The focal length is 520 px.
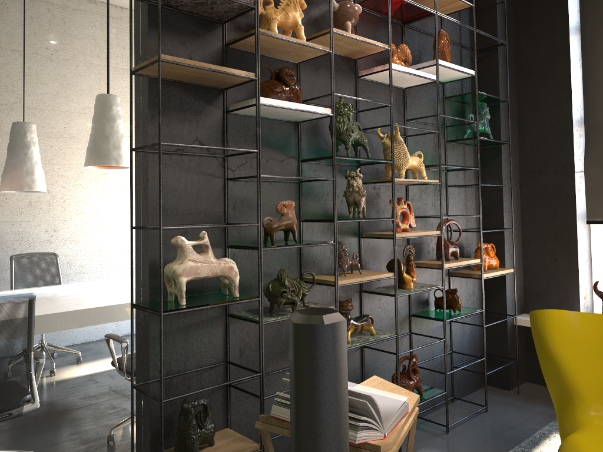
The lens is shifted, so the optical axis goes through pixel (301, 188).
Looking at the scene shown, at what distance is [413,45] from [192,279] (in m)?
2.42

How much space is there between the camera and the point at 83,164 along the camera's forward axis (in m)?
2.19

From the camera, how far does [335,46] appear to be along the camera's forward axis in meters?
3.02

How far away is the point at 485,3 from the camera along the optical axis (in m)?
4.28

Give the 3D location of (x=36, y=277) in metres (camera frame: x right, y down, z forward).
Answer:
(-1.04, 0.35, 2.05)

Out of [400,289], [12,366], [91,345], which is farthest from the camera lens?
[400,289]

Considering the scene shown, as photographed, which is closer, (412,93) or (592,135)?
(412,93)

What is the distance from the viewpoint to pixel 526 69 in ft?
14.2

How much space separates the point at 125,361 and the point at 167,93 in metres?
1.20

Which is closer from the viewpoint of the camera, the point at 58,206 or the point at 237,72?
the point at 58,206

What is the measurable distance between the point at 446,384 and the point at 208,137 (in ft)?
7.19

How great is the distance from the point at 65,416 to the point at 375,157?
2226 mm

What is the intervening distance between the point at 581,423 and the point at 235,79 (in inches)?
93.1

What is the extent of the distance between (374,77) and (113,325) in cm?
211

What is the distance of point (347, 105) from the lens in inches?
114

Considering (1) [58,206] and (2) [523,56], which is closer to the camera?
(1) [58,206]

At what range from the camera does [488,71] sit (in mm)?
4259

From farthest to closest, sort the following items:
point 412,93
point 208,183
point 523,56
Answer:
point 523,56 > point 412,93 > point 208,183

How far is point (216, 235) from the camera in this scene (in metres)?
2.54

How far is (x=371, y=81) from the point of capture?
3.38 m

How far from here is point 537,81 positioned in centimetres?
426

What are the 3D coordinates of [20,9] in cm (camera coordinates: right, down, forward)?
(-111, -70, 205)

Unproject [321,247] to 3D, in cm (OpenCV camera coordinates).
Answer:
(12, 34, 302)
